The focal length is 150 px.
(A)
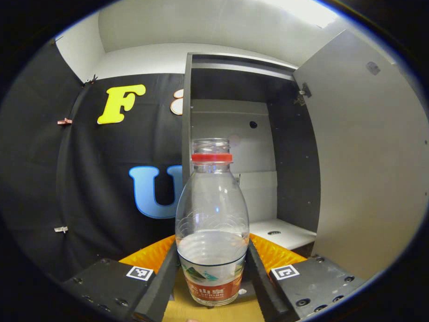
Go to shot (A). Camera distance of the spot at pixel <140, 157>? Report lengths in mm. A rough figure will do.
677
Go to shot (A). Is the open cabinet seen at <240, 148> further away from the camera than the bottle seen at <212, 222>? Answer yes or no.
Yes
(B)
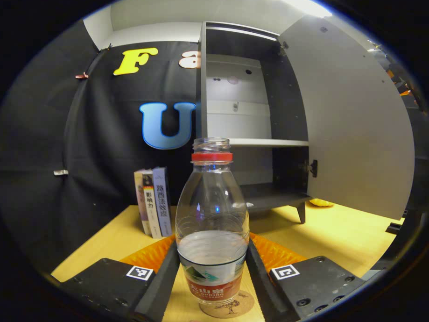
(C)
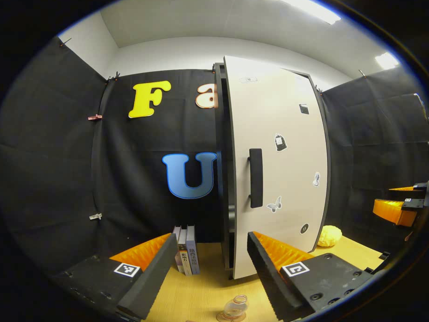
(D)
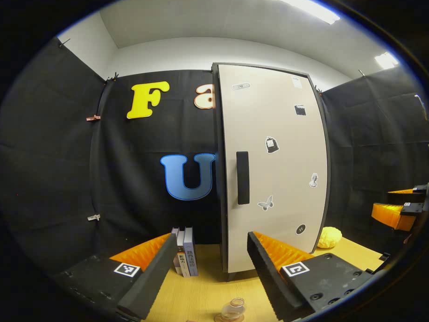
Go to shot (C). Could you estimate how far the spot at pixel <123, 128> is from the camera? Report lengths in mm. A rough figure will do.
808
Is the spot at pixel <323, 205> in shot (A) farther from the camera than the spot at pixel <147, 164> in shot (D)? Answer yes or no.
No
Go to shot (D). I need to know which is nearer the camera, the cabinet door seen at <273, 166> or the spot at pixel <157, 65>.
cabinet door seen at <273, 166>
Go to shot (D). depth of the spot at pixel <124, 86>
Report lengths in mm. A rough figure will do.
814
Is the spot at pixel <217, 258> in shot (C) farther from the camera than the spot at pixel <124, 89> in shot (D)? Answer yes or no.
No
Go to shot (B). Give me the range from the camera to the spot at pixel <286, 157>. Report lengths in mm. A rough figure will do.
569
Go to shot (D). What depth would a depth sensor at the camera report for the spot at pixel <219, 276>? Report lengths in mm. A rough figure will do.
482
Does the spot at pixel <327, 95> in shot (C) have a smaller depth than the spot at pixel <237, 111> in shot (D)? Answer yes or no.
No
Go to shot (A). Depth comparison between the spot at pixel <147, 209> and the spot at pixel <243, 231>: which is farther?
spot at pixel <147, 209>
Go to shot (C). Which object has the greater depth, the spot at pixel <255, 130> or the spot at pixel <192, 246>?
spot at pixel <192, 246>
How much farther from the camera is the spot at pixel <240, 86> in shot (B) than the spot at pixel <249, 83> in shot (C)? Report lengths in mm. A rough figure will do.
312
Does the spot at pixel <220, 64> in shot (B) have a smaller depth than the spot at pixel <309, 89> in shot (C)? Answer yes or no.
No
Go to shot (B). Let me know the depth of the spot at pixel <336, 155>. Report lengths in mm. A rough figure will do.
309
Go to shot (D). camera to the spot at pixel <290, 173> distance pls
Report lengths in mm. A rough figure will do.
388
